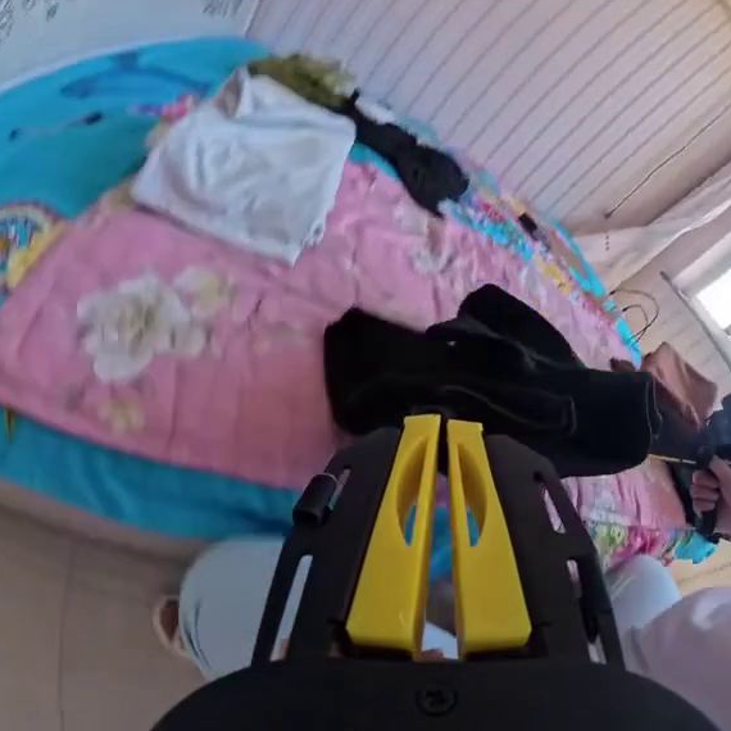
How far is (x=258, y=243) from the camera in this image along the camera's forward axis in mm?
566

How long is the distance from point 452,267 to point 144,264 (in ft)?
2.350

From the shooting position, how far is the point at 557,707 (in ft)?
0.107

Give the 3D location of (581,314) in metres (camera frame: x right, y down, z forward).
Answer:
(0.900, -0.242, 1.349)

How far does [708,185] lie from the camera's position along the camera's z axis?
179.5 cm

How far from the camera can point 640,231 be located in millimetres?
2115

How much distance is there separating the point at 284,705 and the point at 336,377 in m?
0.444

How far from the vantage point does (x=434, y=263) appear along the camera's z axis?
880 millimetres

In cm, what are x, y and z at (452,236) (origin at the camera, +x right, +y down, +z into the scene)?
(24.1, -38.7, 102.5)

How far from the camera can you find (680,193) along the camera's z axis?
2.019 meters

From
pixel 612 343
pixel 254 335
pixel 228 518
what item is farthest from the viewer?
pixel 612 343

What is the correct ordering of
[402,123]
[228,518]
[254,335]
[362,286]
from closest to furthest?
[228,518] → [254,335] → [362,286] → [402,123]

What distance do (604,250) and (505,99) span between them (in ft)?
4.313

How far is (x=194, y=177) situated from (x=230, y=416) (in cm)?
37.2

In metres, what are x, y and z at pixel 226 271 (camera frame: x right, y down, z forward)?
(-0.203, -0.136, 0.509)

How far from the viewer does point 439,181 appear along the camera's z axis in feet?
4.269

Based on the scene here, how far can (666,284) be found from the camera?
6.983 ft

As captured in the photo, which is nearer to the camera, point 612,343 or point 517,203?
point 612,343

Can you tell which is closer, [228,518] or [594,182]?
[228,518]

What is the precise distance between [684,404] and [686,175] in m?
2.454

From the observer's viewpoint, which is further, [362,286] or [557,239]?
[557,239]

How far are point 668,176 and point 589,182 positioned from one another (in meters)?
0.725

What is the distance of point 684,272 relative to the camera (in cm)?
204.6
